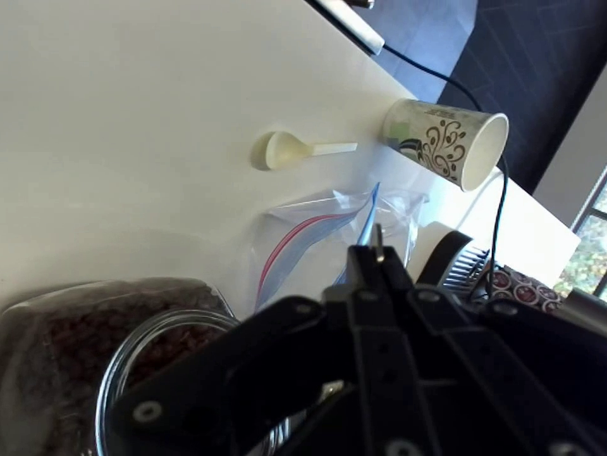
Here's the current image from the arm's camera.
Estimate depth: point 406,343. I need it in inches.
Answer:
Around 3.9 in.
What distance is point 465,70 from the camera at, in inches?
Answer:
Roughly 95.9 in.
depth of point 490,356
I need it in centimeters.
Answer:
Maybe 9.6 cm.
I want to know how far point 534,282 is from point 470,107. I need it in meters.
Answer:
Around 1.752 m.
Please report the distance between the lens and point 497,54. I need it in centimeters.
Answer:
Looks like 260.5 cm.
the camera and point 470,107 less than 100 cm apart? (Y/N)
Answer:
N.
